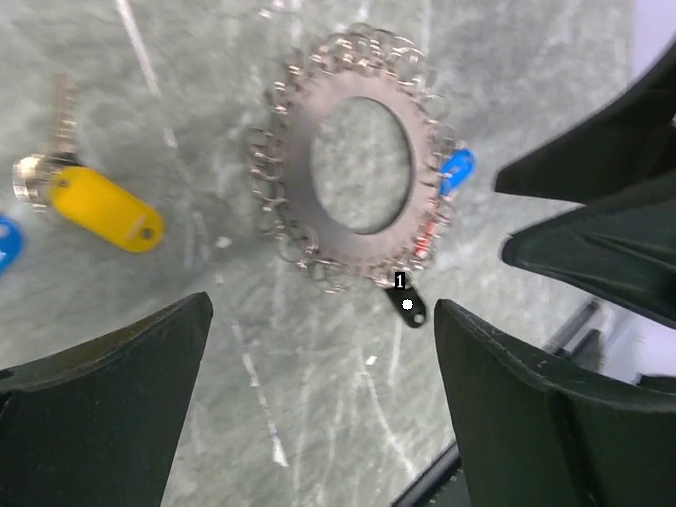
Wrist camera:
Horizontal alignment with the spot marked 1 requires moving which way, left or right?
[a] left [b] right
b
